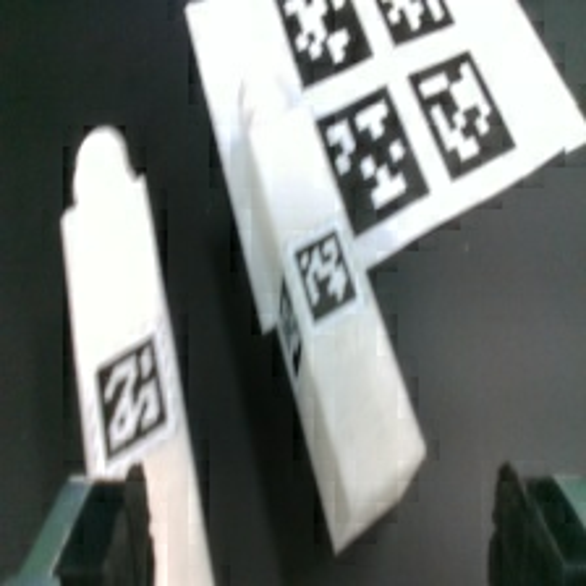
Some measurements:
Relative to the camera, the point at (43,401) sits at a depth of 16.8 centimeters.
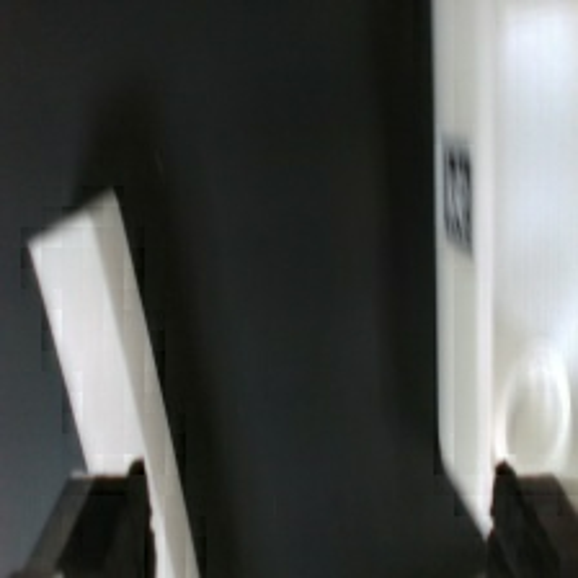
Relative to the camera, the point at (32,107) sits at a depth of 15.8 centimeters.
